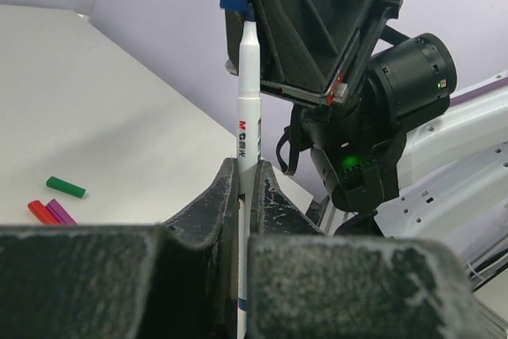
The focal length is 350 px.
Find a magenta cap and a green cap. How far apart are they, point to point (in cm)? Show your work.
Magenta cap: pixel (61, 212), depth ≈ 37.1 cm
Green cap: pixel (65, 188), depth ≈ 40.1 cm
Gap across the image ≈ 2.5 cm
Depth gap = 40.1 − 37.1 = 3.0 cm
Distance = √(gap across the image² + depth gap²) = √(2.5² + 3.0²) = 3.9 cm
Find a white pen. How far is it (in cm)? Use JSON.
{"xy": [247, 104], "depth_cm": 13.7}
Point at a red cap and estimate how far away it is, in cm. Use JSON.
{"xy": [41, 211], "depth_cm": 36.0}
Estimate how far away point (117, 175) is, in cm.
47.2
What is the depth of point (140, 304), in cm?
3.3
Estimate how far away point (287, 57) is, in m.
0.169
